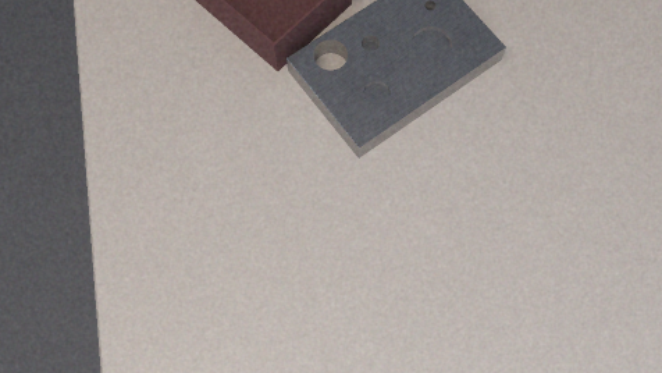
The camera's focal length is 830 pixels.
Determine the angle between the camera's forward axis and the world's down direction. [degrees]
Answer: 20
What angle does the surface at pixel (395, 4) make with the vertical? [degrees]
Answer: 90
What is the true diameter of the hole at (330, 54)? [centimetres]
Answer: 2.9
